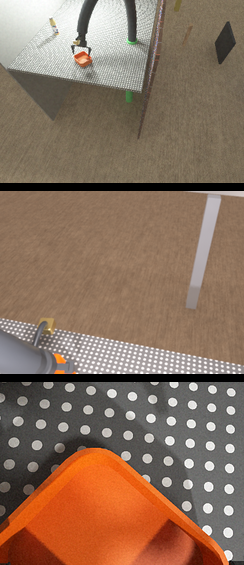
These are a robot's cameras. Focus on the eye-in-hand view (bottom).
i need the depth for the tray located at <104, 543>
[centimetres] 16.7cm
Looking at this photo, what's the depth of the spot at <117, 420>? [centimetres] 18.5cm
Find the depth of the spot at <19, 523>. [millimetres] 150mm
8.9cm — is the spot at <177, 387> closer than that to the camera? no
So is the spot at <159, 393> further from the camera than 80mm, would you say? yes
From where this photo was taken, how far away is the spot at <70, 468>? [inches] 6.0in
